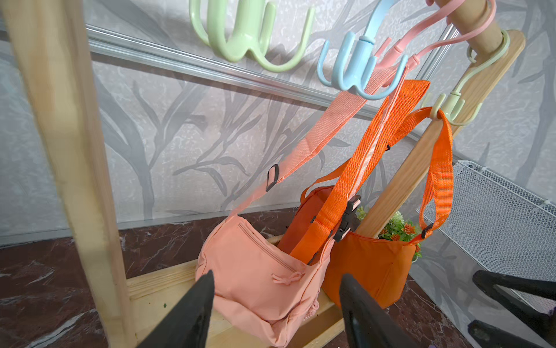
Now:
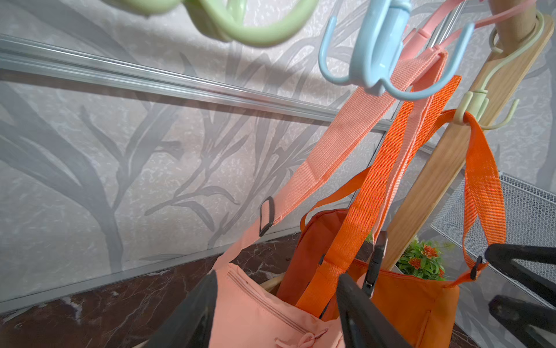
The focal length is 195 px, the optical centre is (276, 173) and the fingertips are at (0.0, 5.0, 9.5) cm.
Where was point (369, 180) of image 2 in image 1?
[354, 158]
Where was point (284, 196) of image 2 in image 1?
[286, 163]
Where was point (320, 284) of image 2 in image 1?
[310, 239]
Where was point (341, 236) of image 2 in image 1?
[329, 201]
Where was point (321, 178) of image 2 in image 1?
[314, 151]
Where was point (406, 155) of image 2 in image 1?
[376, 140]
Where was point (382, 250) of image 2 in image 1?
[352, 205]
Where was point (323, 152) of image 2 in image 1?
[318, 131]
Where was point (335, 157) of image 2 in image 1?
[325, 136]
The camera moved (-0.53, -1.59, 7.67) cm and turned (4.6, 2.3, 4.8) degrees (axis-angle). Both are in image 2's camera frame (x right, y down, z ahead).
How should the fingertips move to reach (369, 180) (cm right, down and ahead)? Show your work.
Match in image 1: (354, 158)
Lens distortion: small
Corrected for the turn = (354, 158) rotated by (-4.6, -2.3, -4.8) degrees = (344, 168)
Disparity in x = 344 − 369 = -25 px
Pixels from centre = 344 − 276 = 68 px
Depth = (focal length × move right − pixels from centre × move ahead) ÷ disparity = (195 × (-0.53) − 68 × 7.67) ÷ (-25) = (-103.35 − 521.56) ÷ (-25) = -624.91 ÷ (-25) = 25.0 cm
Right of the camera = (x − centre x) × depth ÷ focal length = (369 − 276) × 25.0 ÷ 195 = 11.9 cm
Down from the camera = (y − centre y) × depth ÷ focal length = (180 − 173) × 25.0 ÷ 195 = 0.9 cm
Offset = (right, down, depth) − fingertips = (11.9, 0.9, 25.0) − (0.0, 5.0, 9.5) = (11.9, -4.1, 15.5) cm
Between the fingers? no
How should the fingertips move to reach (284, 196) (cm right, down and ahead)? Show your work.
Match in image 1: (286, 163)
Lens distortion: small, but non-square pixels can throw off triangulation
Depth ≈ 22.6 cm
Right of the camera = (x − centre x) × depth ÷ focal length = (284 − 276) × 22.6 ÷ 195 = 0.9 cm
Down from the camera = (y − centre y) × depth ÷ focal length = (196 − 173) × 22.6 ÷ 195 = 2.7 cm
Offset = (right, down, depth) − fingertips = (0.9, 2.7, 22.6) − (0.0, 5.0, 9.5) = (0.9, -2.3, 13.1) cm
Between the fingers? no
